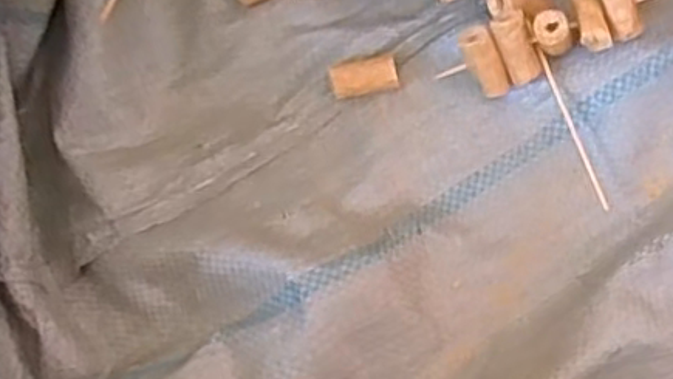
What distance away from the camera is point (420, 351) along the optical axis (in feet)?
1.521

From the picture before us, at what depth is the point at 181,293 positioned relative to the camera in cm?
49.1

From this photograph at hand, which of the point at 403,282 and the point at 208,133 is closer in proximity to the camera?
the point at 403,282

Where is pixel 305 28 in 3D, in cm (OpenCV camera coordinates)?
(-1.6, -9.3, 52.0)

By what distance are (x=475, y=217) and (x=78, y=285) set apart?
0.740 ft

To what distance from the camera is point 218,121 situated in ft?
1.696

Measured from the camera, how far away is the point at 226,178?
0.503 meters

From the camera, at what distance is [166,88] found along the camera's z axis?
20.62 inches

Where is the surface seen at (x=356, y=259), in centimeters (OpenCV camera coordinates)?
(1.1, 3.6, 45.7)

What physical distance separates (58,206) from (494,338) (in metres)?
0.256

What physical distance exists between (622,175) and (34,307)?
1.065 ft

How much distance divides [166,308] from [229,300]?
4.4cm

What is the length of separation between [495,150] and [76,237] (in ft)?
0.775

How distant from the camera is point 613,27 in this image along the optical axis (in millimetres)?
459

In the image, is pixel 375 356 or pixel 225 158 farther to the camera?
pixel 225 158

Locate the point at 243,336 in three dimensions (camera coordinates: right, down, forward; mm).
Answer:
(-47, 77, 467)

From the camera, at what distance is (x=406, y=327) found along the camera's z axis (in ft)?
1.517

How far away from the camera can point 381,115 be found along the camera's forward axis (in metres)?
0.509

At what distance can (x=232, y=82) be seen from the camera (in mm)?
521

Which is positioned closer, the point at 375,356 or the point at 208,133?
the point at 375,356

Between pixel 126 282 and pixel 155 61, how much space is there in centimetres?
12.7
